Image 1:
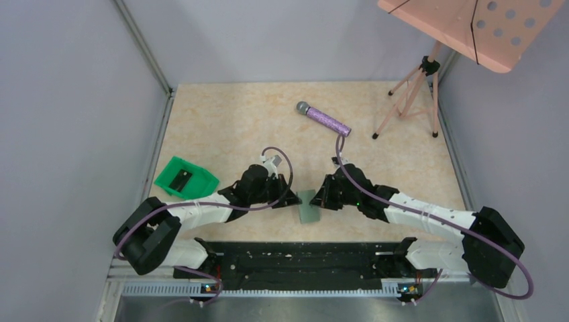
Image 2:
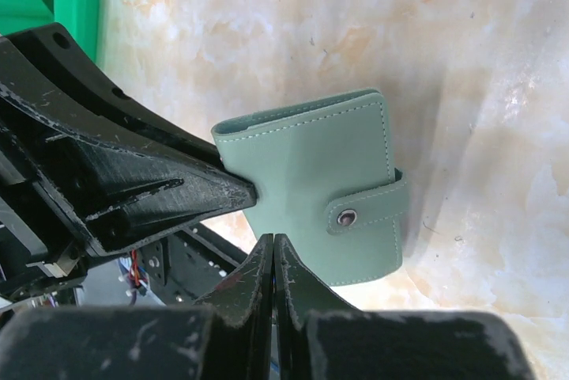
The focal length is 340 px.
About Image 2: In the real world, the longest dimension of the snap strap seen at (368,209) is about 4.0cm.
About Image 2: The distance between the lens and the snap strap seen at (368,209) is 15.9cm.
